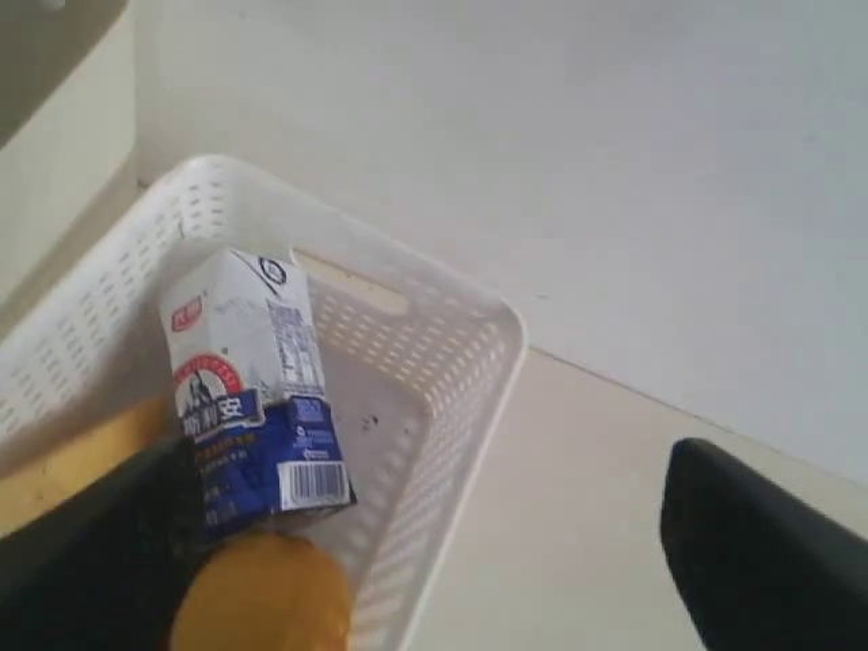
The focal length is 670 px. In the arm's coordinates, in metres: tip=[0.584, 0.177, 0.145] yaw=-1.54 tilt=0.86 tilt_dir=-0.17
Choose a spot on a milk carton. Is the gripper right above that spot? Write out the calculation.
Milk carton: at (251, 408)
Spot straight below the gripper: (341, 563)
Error right in the picture ≈ -0.036 m
Error up in the picture ≈ 0.046 m
Picture right, in the arm's axes = (cos(yaw), sin(yaw)) = (cos(-1.54), sin(-1.54)) = (0.031, -1.000)
Picture up, in the arm's axes = (-sin(yaw), cos(yaw)) = (1.000, 0.031)
Move = error right × picture right + error up × picture up = -0.036 × (0.031, -1.000) + 0.046 × (1.000, 0.031) = (0.045, 0.037) m
Goal = tip + move = (0.584, 0.177) + (0.045, 0.037) = (0.629, 0.214) m
Length of the move = √(0.045² + 0.037²) = 0.058 m
Lined up (within 0.02 m)? 0.058 ≥ 0.02, so no
